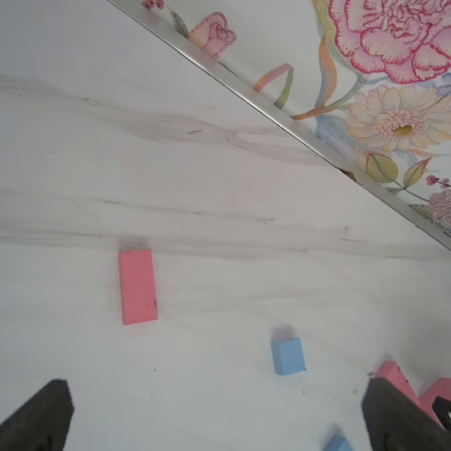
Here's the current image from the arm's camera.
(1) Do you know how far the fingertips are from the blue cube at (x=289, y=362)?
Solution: Approx. 245 mm.
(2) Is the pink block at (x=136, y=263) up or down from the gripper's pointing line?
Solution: Down.
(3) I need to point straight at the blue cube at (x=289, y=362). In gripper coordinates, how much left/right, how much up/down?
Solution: Right 71 mm and down 173 mm.
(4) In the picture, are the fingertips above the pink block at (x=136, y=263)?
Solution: No.
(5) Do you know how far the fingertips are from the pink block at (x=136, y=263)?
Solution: Approx. 196 mm.
